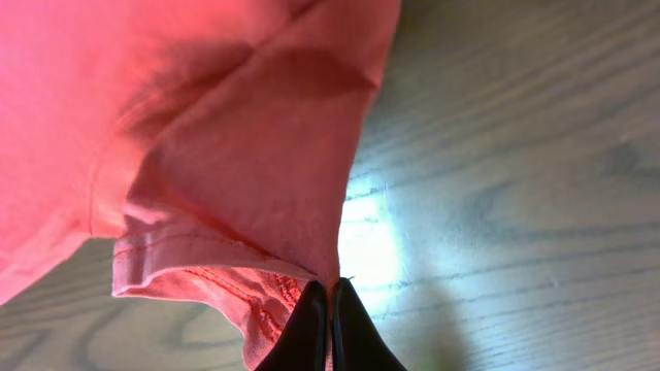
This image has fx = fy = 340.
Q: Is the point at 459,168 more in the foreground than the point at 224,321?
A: Yes
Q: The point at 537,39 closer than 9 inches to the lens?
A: Yes
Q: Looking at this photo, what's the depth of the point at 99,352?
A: 10.7 inches
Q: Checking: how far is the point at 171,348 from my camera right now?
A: 10.3 inches
